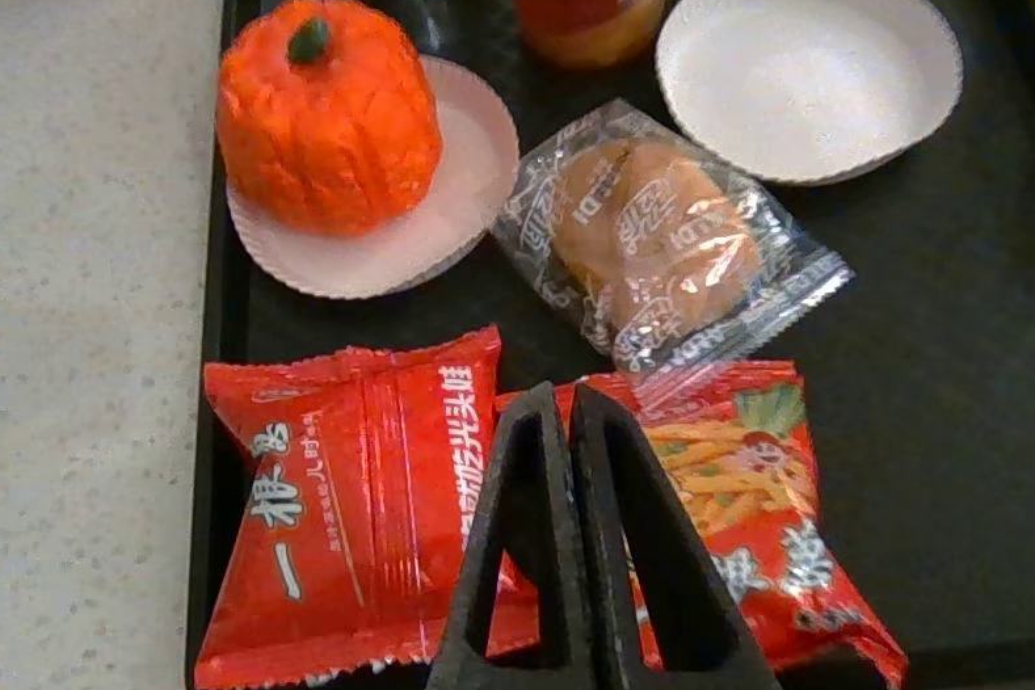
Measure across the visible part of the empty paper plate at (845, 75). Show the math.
Real size ≈ 10.4 cm
Opposite edges: (657, 75), (963, 75)
Size in pixels = 963 - 657 = 306 px
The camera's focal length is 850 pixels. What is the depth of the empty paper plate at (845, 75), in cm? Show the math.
Distance = focal length × real size / size in pixels = 850 × 10.4 / 306 = 28.9 cm
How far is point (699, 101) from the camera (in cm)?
30.0
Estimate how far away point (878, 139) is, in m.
0.288
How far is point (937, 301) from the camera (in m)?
0.265
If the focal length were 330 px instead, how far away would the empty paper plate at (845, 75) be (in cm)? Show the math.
Distance = focal length × real size / size in pixels = 330 × 10.4 / 306 = 11.2 cm
